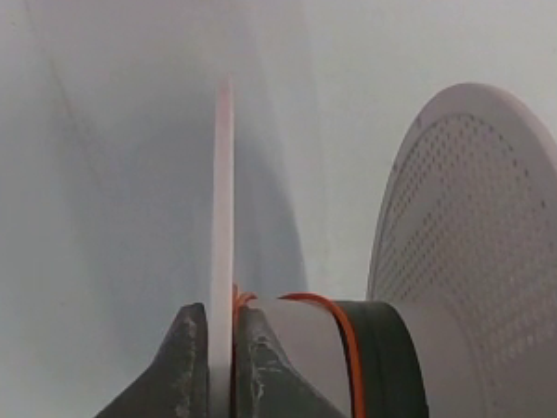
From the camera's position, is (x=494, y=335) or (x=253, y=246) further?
(x=253, y=246)

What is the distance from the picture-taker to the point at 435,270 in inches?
7.19

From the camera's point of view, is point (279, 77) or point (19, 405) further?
point (279, 77)

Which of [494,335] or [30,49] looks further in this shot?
[30,49]

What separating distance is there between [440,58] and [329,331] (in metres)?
0.219

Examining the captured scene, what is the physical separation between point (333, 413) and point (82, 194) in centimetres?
24.0

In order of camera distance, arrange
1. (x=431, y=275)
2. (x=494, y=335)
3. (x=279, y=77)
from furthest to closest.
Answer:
(x=279, y=77), (x=431, y=275), (x=494, y=335)

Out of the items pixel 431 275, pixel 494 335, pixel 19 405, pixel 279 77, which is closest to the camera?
pixel 494 335

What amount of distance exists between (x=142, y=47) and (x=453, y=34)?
5.90 inches

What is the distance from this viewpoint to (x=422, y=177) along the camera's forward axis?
19.4cm

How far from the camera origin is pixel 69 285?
30.7cm

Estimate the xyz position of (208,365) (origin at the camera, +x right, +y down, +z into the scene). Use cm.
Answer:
(-1.1, 2.4, 10.9)

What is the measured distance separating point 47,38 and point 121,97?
0.040 m

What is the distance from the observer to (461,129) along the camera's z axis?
0.554 feet

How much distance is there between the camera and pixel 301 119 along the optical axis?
1.104 feet

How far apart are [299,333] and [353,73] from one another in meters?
0.201

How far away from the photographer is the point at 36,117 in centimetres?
30.7

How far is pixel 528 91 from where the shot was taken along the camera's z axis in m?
0.366

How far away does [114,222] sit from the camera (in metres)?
0.313

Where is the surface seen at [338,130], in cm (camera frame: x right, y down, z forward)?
(2.8, -3.6, 34.1)

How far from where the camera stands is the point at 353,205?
0.341 metres

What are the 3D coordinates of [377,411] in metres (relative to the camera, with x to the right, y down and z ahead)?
(0.022, 0.045, 0.163)

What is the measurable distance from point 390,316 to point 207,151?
0.165 meters
